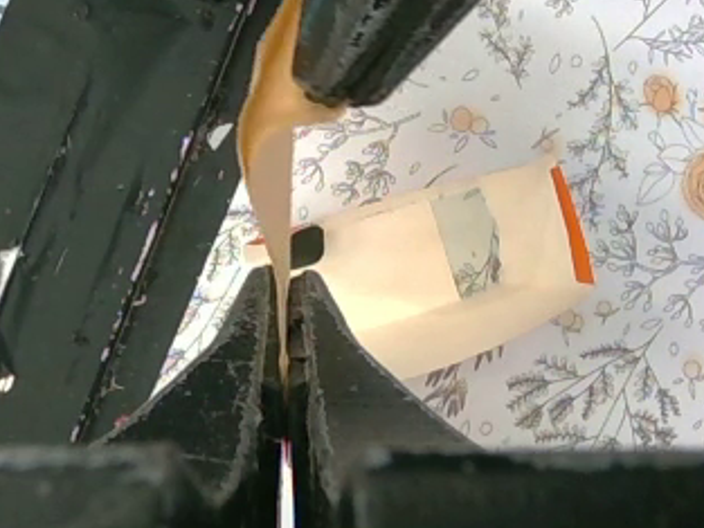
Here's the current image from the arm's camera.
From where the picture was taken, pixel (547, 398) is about 45.9 cm away.
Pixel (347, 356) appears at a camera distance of 10.6 cm.
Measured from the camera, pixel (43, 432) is 43.4 cm away.
